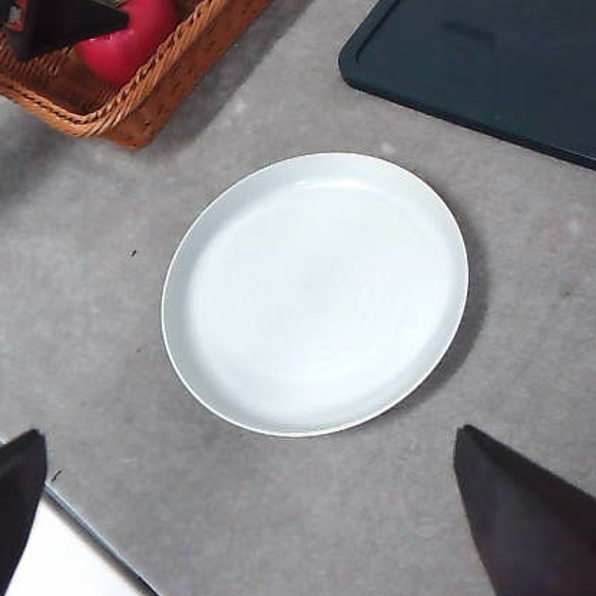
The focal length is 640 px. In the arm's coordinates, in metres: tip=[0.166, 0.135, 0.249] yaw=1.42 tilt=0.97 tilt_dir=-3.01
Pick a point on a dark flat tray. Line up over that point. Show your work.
Dark flat tray: pixel (540, 52)
Where the gripper would land: (429, 592)
Offset right in the image ≈ 0.114 m
Offset up in the image ≈ 0.307 m
Image right, in the arm's axes = (cos(yaw), sin(yaw)) = (cos(1.42), sin(1.42)) = (0.150, 0.989)
Image up, in the arm's axes = (-sin(yaw), cos(yaw)) = (-0.989, 0.150)
Move = offset right × image right + offset up × image up = 0.114 × (0.150, 0.989) + 0.307 × (-0.989, 0.150) = (-0.287, 0.159) m
Goal = tip + move = (0.166, 0.135) + (-0.287, 0.159) = (-0.121, 0.294) m
Distance to move = √((-0.287)² + 0.159²) = 0.328 m
Lined up before moving (within 0.02 m)? 0.328 ≥ 0.02, so no
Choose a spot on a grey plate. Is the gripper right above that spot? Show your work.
Grey plate: pixel (313, 288)
Where the gripper would land: (429, 592)
Offset right in the image ≈ -0.044 m
Offset up in the image ≈ 0.168 m
Image right, in the arm's axes = (cos(yaw), sin(yaw)) = (cos(1.42), sin(1.42)) = (0.150, 0.989)
Image up, in the arm's axes = (-sin(yaw), cos(yaw)) = (-0.989, 0.150)
Move = offset right × image right + offset up × image up = -0.044 × (0.150, 0.989) + 0.168 × (-0.989, 0.150) = (-0.173, -0.018) m
Goal = tip + move = (0.166, 0.135) + (-0.173, -0.018) = (-0.007, 0.117) m
Distance to move = √((-0.173)² + (-0.018)²) = 0.174 m
Lined up (within 0.02 m)? 0.174 ≥ 0.02, so no
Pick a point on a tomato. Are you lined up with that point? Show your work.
Tomato: pixel (133, 16)
Where the gripper would land: (429, 592)
Offset right in the image ≈ -0.142 m
Offset up in the image ≈ 0.370 m
Image right, in the arm's axes = (cos(yaw), sin(yaw)) = (cos(1.42), sin(1.42)) = (0.150, 0.989)
Image up, in the arm's axes = (-sin(yaw), cos(yaw)) = (-0.989, 0.150)
Move = offset right × image right + offset up × image up = -0.142 × (0.150, 0.989) + 0.370 × (-0.989, 0.150) = (-0.387, -0.085) m
Goal = tip + move = (0.166, 0.135) + (-0.387, -0.085) = (-0.221, 0.050) m
Distance to move = √((-0.387)² + (-0.085)²) = 0.396 m
Lined up (within 0.02 m)? 0.396 ≥ 0.02, so no
